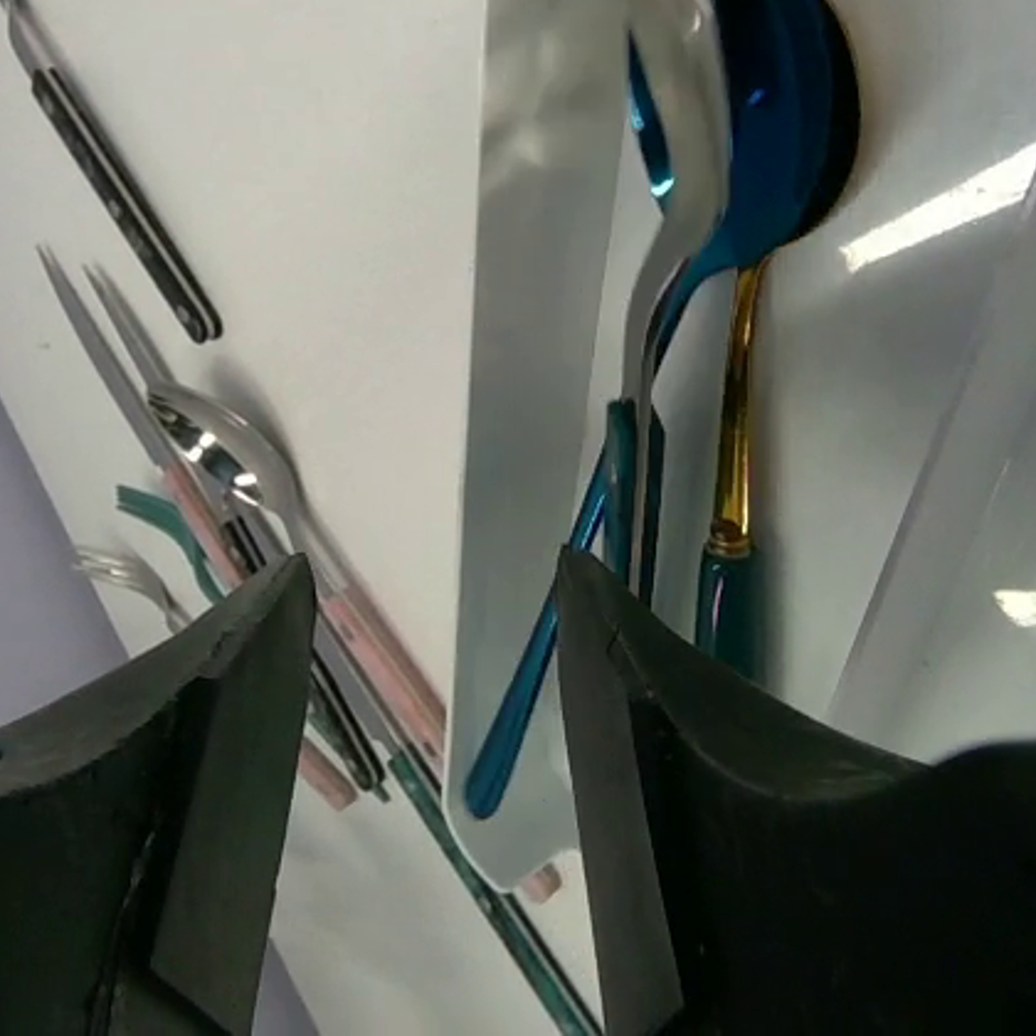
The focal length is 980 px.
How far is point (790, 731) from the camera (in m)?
0.08
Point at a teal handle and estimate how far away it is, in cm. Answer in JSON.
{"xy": [728, 617], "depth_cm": 18.4}
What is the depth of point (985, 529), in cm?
14.6
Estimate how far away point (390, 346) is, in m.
0.26
